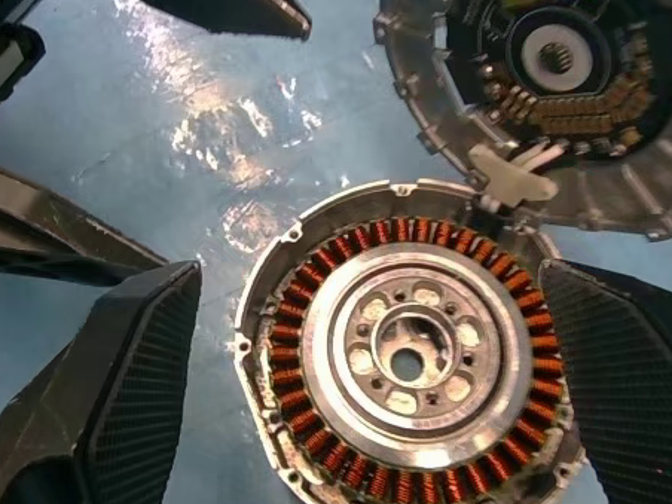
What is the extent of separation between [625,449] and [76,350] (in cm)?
7.3

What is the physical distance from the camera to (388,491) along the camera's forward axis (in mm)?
147

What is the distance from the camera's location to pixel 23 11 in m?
0.155

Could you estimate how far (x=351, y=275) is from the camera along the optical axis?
166 millimetres

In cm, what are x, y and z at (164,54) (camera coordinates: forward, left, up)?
(23.0, 7.0, 8.0)

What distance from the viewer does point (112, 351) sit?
7.0cm

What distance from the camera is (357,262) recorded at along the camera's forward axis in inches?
6.59

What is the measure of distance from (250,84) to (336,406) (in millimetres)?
131

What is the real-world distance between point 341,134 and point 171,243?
0.239 ft

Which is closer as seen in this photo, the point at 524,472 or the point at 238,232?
the point at 524,472

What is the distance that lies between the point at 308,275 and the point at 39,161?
120 mm

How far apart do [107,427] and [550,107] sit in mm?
119

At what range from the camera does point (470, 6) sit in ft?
0.433

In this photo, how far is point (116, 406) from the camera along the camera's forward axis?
6.7cm

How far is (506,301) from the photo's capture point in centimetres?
16.3

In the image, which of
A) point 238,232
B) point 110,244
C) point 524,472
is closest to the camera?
point 110,244

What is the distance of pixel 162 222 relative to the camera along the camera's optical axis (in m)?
0.203

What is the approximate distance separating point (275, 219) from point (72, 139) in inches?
3.39

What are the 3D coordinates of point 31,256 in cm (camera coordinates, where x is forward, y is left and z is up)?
(11.0, 5.9, -0.1)

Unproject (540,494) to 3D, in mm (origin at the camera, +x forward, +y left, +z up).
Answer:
(142, -47, -56)

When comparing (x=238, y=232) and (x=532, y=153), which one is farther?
(x=238, y=232)

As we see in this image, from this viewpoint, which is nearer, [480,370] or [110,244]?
[110,244]

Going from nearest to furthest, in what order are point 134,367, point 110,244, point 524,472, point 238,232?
1. point 134,367
2. point 110,244
3. point 524,472
4. point 238,232
